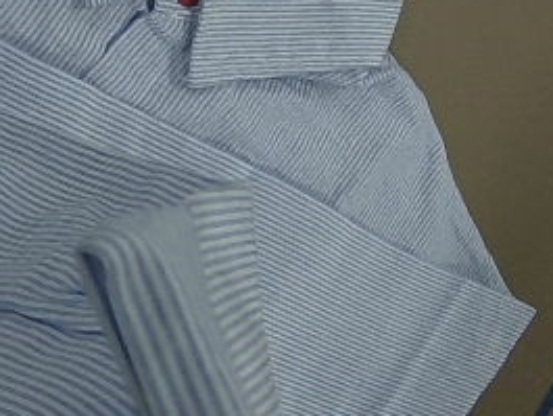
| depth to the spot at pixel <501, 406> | 54.9 centimetres |
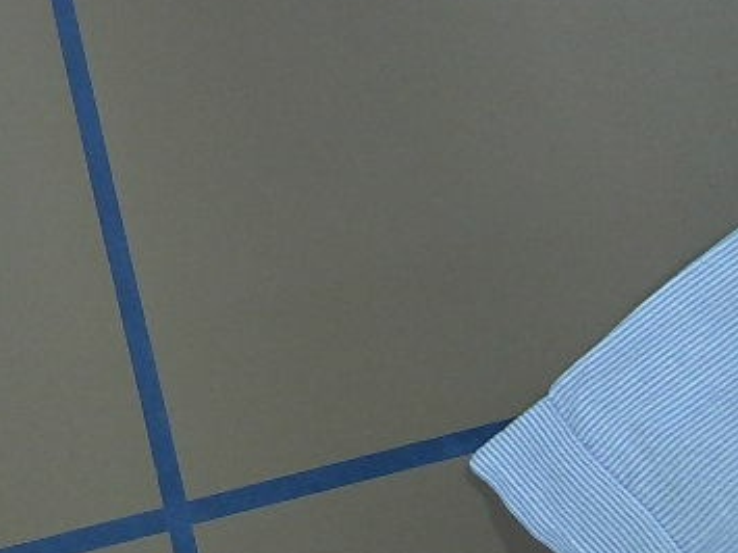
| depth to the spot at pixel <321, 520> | 40.9 centimetres |
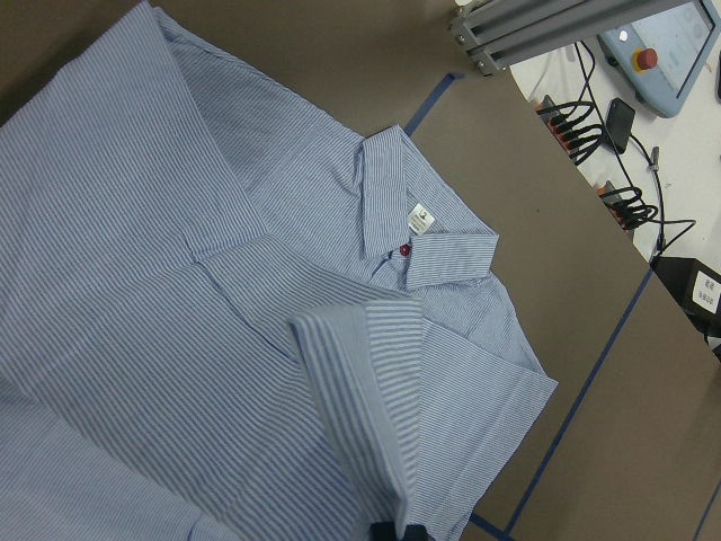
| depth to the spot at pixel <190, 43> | 40.2 centimetres |
